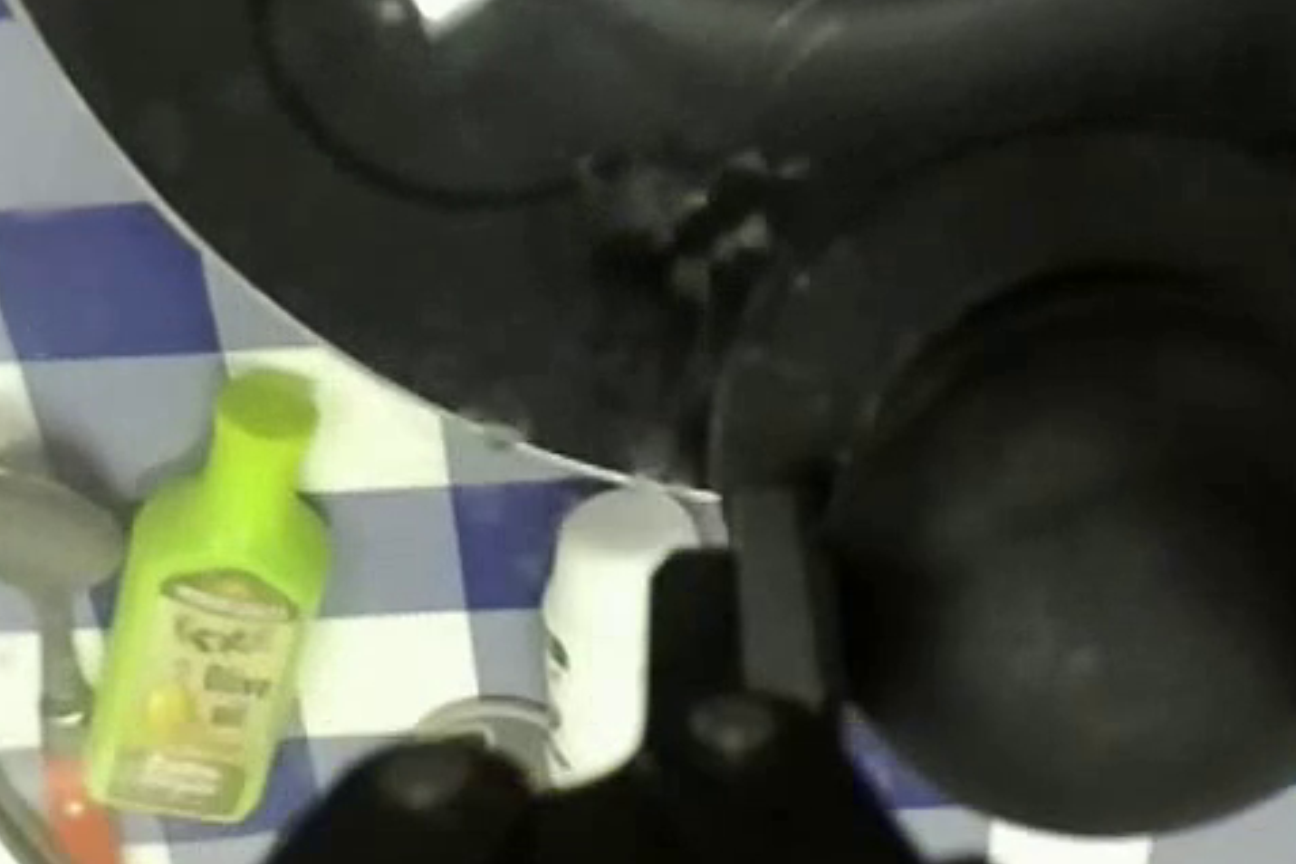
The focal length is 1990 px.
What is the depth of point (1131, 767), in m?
0.15
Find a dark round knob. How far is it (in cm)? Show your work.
Pixel: (1126, 501)
Opposite edges: (1087, 288), (1175, 827)
Apparent size = √((1175 − 1087)² + (827 − 288)²) = 546 px
Actual size ≈ 4.2 cm
Distance = focal length × actual size / apparent size = 1990 × 4.2 / 546 = 15.3 cm
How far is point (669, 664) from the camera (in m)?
0.14
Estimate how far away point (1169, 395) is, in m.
0.15
